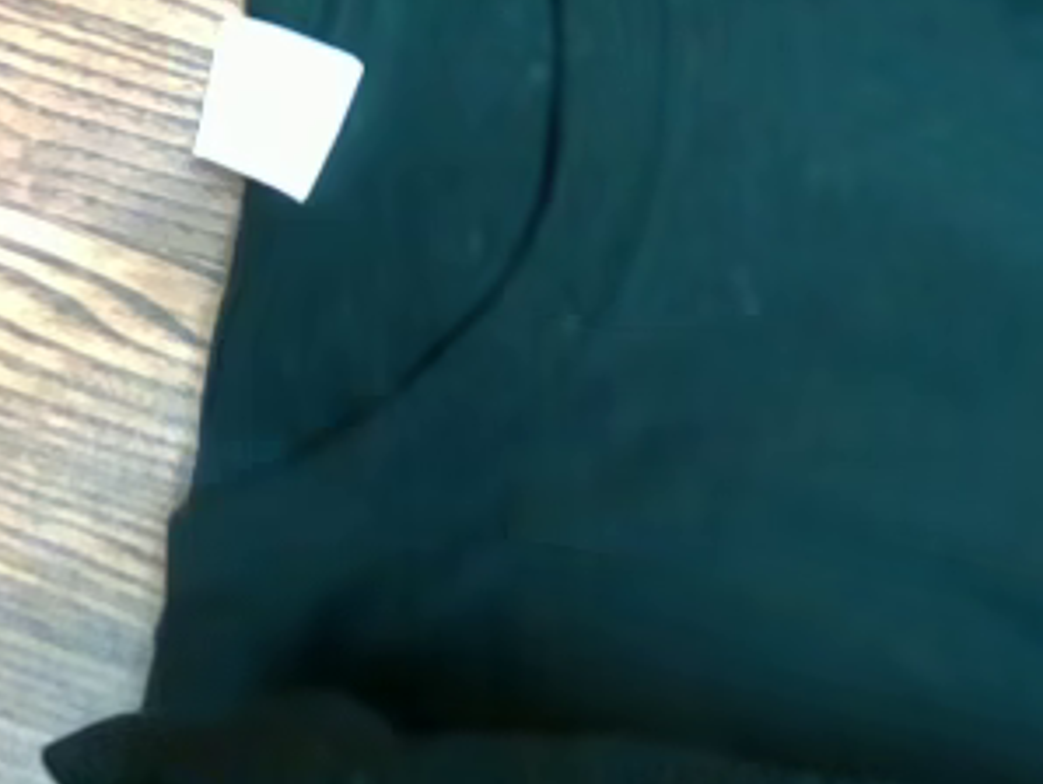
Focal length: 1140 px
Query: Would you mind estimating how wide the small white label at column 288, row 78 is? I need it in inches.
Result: Around 1.0 inches
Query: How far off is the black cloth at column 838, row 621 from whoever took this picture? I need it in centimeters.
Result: Around 22.5 centimeters
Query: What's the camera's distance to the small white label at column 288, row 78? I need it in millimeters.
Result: Around 209 millimeters
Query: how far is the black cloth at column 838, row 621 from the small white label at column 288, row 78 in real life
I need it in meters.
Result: Around 0.148 meters
